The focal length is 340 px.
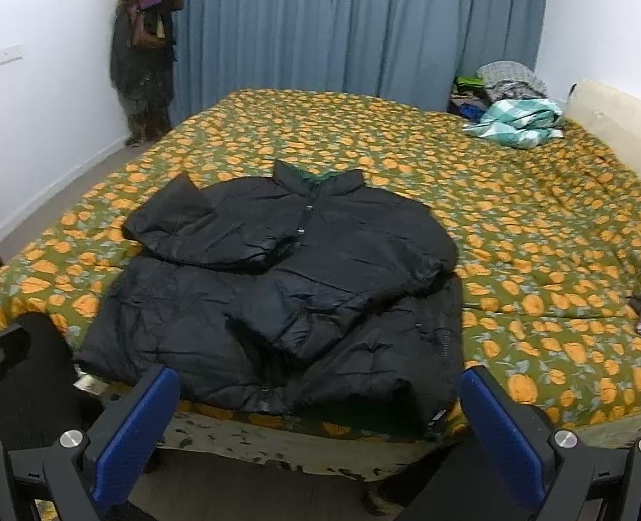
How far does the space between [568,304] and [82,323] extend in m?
0.829

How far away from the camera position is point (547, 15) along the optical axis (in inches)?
71.38

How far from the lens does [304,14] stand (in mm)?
2228

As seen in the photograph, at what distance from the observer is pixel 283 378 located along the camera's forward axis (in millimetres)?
338

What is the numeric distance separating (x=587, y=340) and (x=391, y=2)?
2724 millimetres

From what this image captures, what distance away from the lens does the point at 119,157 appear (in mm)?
2352

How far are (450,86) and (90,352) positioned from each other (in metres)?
2.779

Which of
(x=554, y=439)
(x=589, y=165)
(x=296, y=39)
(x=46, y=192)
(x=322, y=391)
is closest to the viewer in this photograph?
(x=554, y=439)

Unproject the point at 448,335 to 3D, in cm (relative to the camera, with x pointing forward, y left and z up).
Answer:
(39.0, -15.7, -9.2)

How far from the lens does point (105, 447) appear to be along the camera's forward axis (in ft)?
0.221

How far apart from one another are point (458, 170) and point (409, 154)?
0.181 meters

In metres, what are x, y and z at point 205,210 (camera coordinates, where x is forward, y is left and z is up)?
(0.599, 0.212, 0.093)

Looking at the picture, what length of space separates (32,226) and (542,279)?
2408 mm

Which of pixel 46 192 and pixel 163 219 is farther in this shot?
pixel 46 192

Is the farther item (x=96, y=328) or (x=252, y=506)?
(x=252, y=506)

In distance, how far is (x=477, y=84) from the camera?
2.194 m

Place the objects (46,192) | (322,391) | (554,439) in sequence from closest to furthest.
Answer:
(554,439)
(322,391)
(46,192)

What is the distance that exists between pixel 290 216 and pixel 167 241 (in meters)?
0.244

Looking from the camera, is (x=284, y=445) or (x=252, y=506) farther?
(x=252, y=506)

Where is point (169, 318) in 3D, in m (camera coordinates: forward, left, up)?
(0.384, 0.185, -0.071)

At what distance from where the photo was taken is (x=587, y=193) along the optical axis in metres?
0.914

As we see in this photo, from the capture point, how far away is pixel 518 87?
6.687 ft

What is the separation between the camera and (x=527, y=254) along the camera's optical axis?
0.675 metres
